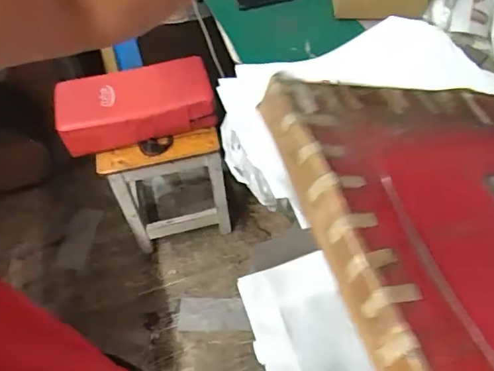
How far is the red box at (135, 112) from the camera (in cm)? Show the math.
Edges: (54, 122), (213, 91)
Real span ≈ 44.1 cm
Apparent span = sqrt((213 - 54)^2 + (122 - 91)^2) = 162 px
Focal length ≈ 470 px
Distance from the camera = focal length * real span / apparent span = 470 * 44.1 / 162 = 127.9 cm
